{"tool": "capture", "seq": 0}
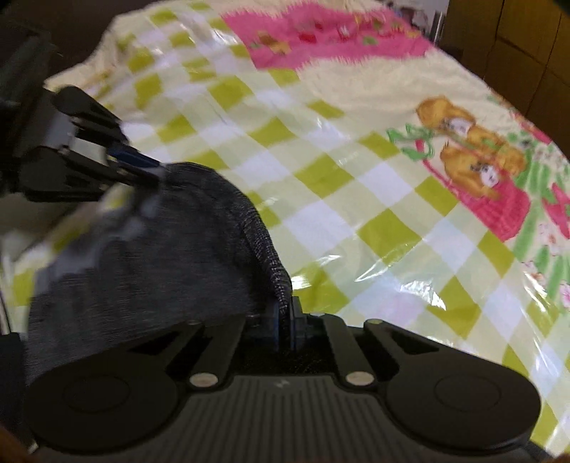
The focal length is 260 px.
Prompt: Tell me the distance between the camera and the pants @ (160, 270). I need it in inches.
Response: 8.2

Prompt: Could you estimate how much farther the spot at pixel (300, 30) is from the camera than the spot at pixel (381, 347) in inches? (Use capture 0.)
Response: 18.4

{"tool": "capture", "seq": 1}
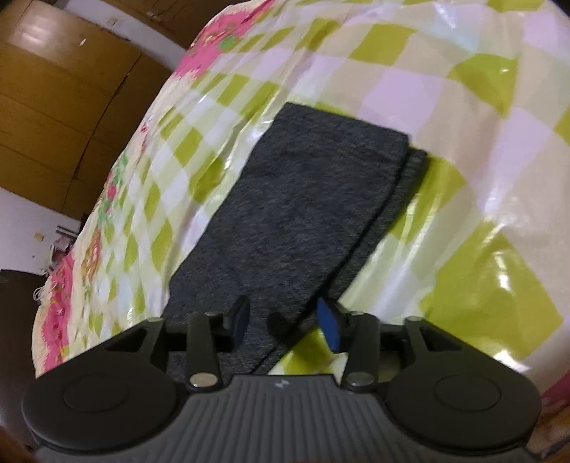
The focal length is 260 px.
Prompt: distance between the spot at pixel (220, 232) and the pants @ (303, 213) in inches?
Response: 3.6

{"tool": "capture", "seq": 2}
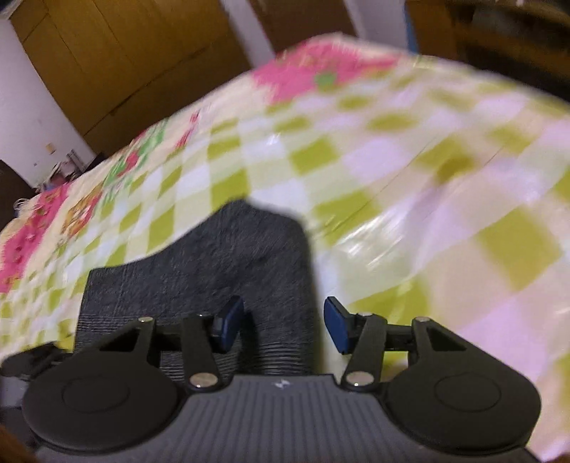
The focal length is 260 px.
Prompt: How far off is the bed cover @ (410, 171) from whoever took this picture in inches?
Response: 7.6

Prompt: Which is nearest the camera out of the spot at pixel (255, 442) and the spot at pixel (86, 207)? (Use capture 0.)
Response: spot at pixel (255, 442)

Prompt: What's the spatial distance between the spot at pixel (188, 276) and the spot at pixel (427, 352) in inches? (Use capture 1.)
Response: 9.1

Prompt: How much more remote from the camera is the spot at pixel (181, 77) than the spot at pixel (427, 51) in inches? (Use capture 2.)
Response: 34.7

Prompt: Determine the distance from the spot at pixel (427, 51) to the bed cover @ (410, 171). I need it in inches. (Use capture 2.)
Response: 44.9

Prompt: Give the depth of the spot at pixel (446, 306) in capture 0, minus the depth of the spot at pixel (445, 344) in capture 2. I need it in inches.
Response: 5.7

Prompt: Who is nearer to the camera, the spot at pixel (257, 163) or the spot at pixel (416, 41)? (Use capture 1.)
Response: spot at pixel (416, 41)

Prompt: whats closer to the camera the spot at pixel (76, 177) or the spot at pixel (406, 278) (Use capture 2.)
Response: spot at pixel (406, 278)

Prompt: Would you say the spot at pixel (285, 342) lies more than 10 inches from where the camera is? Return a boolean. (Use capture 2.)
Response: False

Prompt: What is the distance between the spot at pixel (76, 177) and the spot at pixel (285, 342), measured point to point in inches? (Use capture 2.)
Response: 75.7

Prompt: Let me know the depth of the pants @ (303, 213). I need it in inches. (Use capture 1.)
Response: 7.1

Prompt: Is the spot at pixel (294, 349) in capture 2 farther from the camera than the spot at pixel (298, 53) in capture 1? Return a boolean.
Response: False

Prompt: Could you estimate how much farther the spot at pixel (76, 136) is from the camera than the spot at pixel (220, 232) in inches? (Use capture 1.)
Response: 52.7

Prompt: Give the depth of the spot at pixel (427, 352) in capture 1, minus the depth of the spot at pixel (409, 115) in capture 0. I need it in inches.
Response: -13.7

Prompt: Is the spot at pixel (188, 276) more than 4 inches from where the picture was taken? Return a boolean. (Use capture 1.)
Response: True

